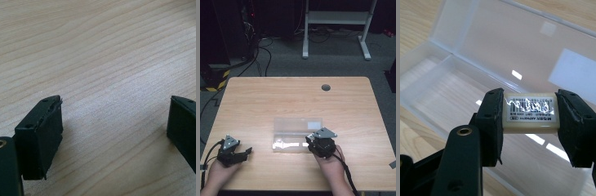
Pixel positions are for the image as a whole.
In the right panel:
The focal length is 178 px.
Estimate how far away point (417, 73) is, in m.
0.203
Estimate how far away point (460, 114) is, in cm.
17.3
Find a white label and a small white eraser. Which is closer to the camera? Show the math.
White label: at (587, 78), depth ≈ 14.5 cm
Small white eraser: at (531, 113), depth ≈ 9.5 cm
Comparison: 9.5 < 14.5
Answer: small white eraser
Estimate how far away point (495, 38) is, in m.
0.177
